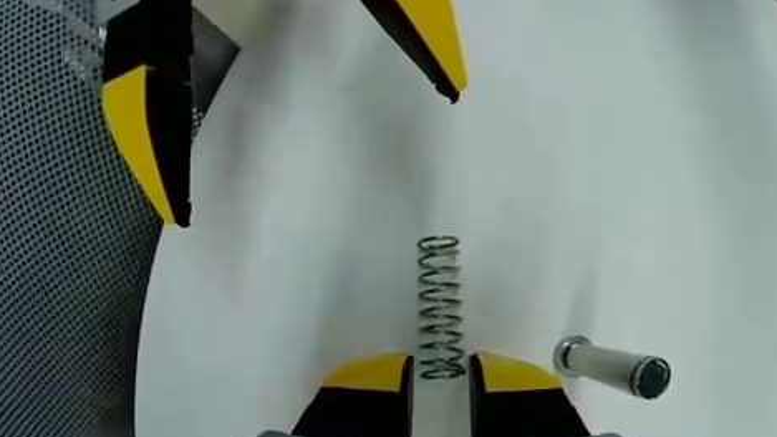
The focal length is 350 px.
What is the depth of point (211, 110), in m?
0.159
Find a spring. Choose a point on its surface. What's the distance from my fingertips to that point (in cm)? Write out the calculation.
Where the fingertips would meet: pixel (439, 367), depth ≈ 12.5 cm
Spring: pixel (439, 250), depth ≈ 13.4 cm
Ahead = object depth − fingertip depth = 13.4 − 12.5 = 0.9 cm
Right of the fingertips ≈ 0.0 cm
Down from the fingertips ≈ -4.5 cm
Distance = √(ahead² + right² + down²) = √(0.9² + 0.0² + (-4.5)²) = 4.6 cm
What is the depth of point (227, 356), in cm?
12.1
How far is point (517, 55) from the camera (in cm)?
16.4
